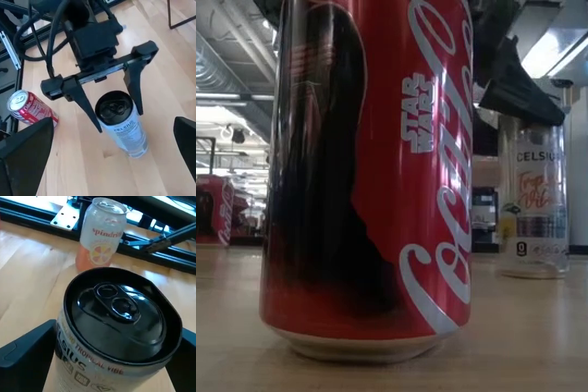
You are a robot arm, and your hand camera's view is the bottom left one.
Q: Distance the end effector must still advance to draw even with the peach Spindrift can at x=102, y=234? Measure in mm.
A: Around 181 millimeters forward.
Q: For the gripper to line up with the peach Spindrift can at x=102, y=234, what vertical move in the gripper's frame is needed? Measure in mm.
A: About 52 millimeters up.
